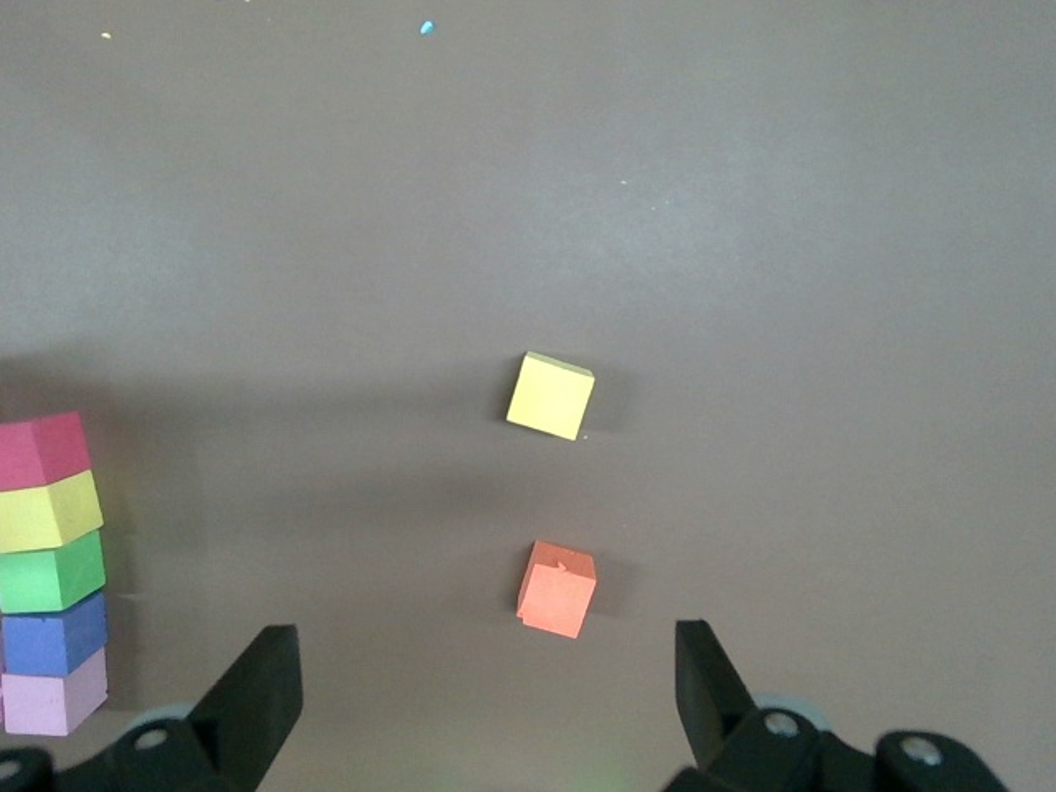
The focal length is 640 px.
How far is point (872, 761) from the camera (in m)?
0.102
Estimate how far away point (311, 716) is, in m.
0.677
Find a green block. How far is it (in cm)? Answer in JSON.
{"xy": [42, 581], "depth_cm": 58.8}
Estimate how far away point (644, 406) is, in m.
0.611
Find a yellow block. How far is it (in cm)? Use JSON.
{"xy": [42, 518], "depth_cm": 58.1}
